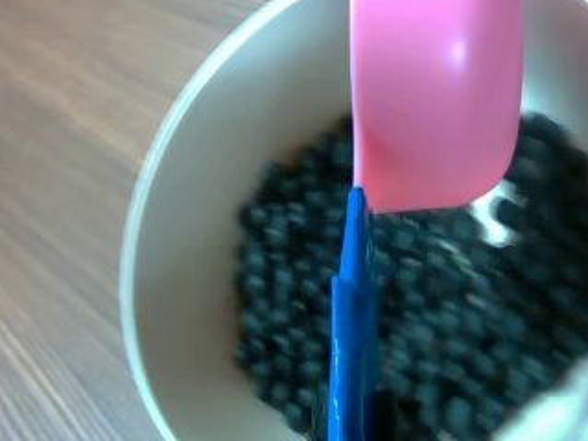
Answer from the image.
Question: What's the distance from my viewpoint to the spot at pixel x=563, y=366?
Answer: 0.202 m.

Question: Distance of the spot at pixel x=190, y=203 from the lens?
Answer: 0.238 m.

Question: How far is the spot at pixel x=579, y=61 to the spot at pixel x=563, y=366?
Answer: 0.105 m.

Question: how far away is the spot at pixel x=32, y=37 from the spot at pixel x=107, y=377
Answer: 0.292 m.

